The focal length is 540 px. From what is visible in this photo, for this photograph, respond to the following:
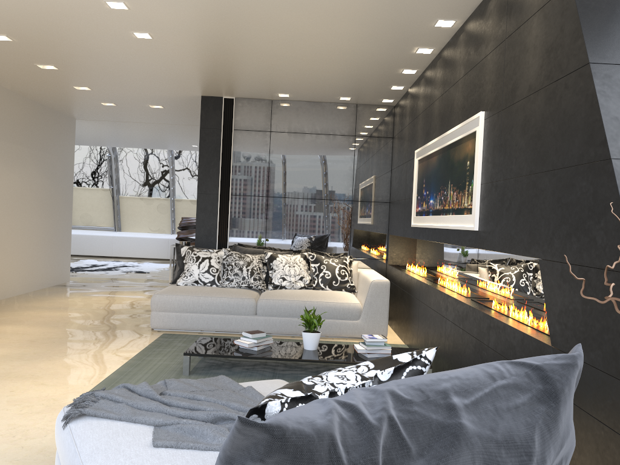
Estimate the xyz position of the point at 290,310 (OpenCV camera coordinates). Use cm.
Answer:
(-22, 86, 589)

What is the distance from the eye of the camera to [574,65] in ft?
7.98

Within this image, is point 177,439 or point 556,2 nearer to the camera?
point 177,439

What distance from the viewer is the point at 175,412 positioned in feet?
7.05

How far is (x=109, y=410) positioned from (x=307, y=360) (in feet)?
7.23

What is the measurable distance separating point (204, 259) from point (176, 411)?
4391 mm

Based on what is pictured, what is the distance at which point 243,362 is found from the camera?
4.74 meters

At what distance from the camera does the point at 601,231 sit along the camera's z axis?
2.15m

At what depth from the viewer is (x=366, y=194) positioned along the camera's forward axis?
7271 mm

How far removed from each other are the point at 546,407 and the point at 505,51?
2.61 metres

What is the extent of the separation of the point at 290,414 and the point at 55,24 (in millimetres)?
4816

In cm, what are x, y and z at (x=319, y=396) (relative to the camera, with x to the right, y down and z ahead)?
(2, 40, 131)

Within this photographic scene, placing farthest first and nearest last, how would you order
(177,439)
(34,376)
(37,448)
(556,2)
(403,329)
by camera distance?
(403,329), (34,376), (37,448), (556,2), (177,439)

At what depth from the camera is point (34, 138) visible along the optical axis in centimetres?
813

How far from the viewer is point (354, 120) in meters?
7.25

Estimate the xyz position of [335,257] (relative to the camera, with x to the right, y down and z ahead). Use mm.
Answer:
(322, 322, 6876)

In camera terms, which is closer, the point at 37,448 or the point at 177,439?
the point at 177,439

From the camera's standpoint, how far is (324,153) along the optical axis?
725 cm

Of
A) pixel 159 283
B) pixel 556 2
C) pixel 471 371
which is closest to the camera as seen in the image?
pixel 471 371

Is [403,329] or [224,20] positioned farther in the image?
[403,329]

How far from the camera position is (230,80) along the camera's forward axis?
6.31 metres

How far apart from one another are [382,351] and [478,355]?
108 cm

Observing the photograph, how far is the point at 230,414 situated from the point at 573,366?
4.15 feet
